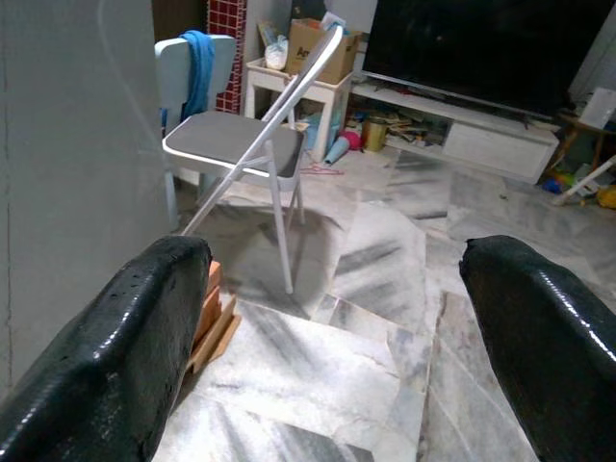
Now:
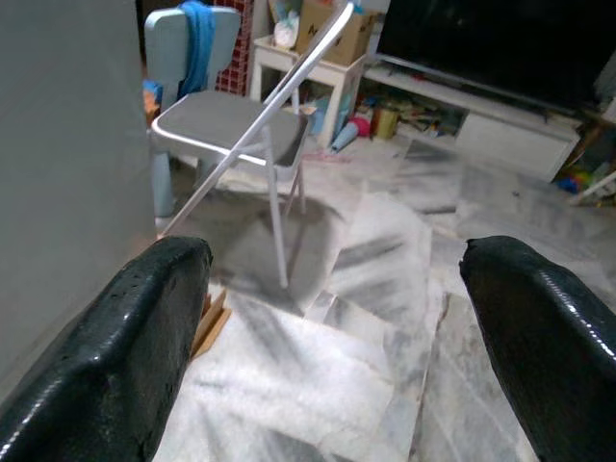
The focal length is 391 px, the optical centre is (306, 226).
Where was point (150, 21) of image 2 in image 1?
[157, 50]
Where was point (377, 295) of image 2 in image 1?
[378, 297]
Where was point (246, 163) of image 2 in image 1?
[251, 175]
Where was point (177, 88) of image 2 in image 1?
[180, 110]
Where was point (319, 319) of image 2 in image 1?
[324, 320]
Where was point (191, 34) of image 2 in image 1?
[193, 60]
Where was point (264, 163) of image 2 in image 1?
[267, 175]
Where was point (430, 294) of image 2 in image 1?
[428, 293]
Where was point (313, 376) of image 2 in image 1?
[323, 374]
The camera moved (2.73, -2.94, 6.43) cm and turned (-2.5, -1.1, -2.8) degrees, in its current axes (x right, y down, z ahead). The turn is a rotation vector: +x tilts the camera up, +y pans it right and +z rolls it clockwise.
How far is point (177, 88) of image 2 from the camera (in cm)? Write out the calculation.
Same point in image 1: (180, 110)
Lens distortion: small
With the camera's turn undone = (180, 110) rotated by (2.5, 1.1, 2.8) degrees = (193, 86)
Parallax in x = 193 - 177 = 16 px
Pixels from centre = 193 - 306 = -113 px
Depth = (focal length * move right - pixels from centre * move ahead) / parallax = (391 * 2.73 - (-113) * 6.43) / 16 = (1067.43 - (-726.59)) / 16 = 1794.02 / 16 = 112.1 cm
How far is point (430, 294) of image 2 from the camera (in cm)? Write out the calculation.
Same point in image 1: (428, 293)
Lens distortion: small
With the camera's turn undone = (428, 293) rotated by (2.5, 1.1, 2.8) degrees = (432, 282)
Parallax in y = 282 - 294 = -12 px
Pixels from centre = 282 - 226 = 56 px
Depth = (focal length * move down - pixels from centre * move ahead) / parallax = (391 * (-2.94) - 56 * 6.43) / (-12) = (-1149.54 - 360.08) / (-12) = -1509.62 / (-12) = 125.8 cm
